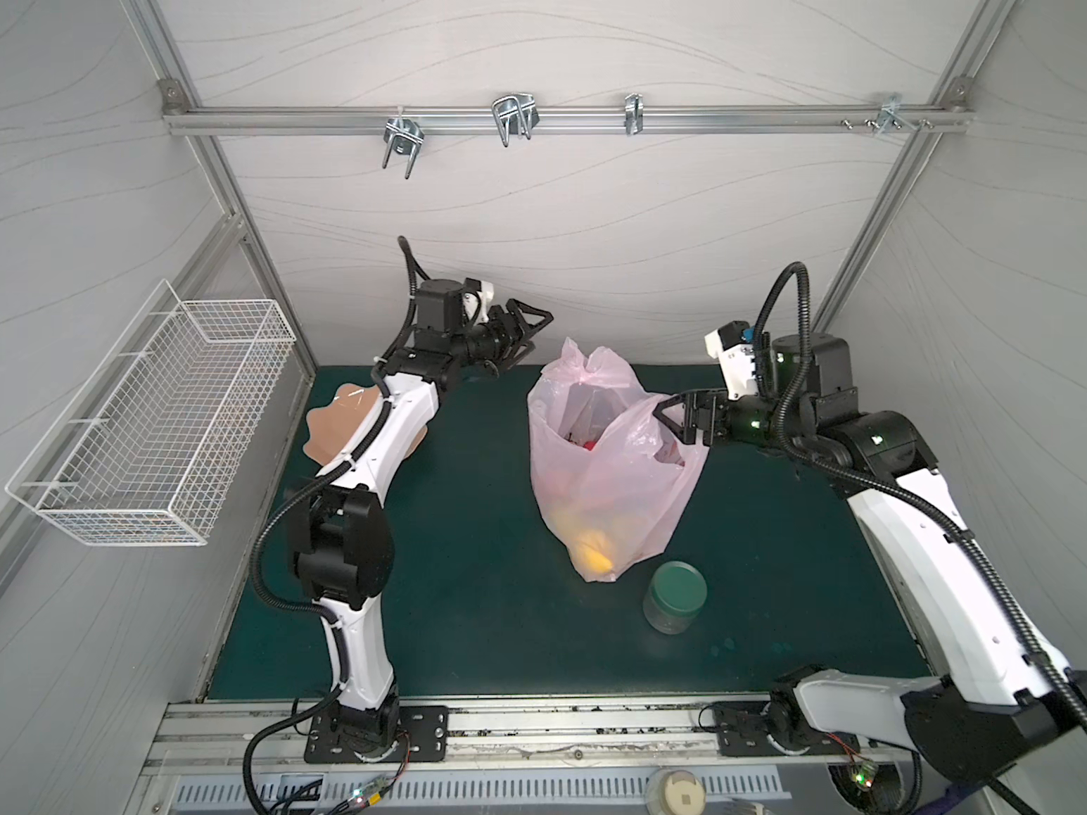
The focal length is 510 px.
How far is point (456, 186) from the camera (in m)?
0.93
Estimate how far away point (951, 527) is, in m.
0.43
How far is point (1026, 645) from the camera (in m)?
0.39
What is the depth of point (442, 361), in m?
0.66
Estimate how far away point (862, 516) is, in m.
0.47
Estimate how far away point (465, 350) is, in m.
0.74
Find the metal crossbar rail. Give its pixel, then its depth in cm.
(817, 117), 81.5 cm
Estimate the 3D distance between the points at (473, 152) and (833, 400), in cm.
70.4
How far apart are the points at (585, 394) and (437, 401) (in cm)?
43.1
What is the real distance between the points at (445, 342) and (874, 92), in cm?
81.1
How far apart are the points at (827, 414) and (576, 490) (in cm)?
39.7
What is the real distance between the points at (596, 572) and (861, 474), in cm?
51.6
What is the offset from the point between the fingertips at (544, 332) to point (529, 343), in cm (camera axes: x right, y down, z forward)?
-2.5, 1.5, 2.5
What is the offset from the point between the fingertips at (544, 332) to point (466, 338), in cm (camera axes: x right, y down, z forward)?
-11.3, 2.4, -10.0
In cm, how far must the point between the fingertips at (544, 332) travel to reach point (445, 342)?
20.5
